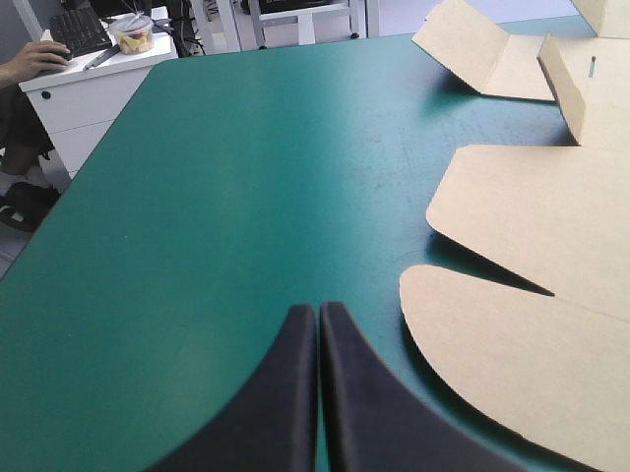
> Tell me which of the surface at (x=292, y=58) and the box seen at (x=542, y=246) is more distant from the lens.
The surface at (x=292, y=58).
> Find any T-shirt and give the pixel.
Not found.
